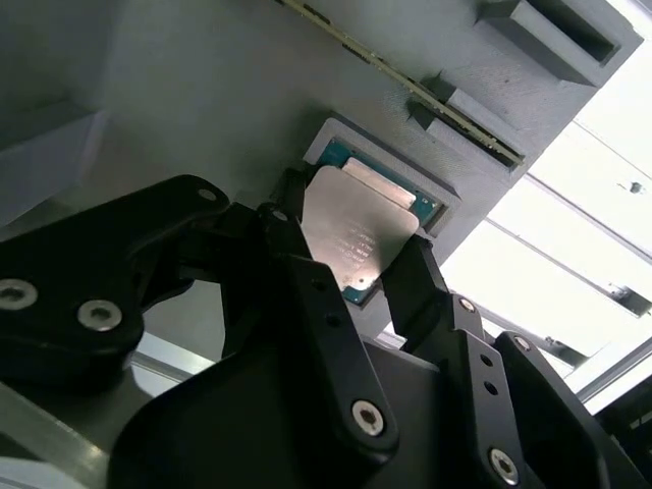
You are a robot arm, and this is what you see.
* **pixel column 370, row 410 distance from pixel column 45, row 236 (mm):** 63
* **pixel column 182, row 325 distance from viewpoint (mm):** 190
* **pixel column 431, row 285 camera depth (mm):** 128
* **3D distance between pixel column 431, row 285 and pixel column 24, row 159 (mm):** 125
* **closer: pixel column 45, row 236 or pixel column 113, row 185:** pixel column 45, row 236
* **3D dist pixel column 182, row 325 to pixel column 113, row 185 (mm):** 72
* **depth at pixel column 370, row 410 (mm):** 63
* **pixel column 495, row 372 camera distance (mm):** 90
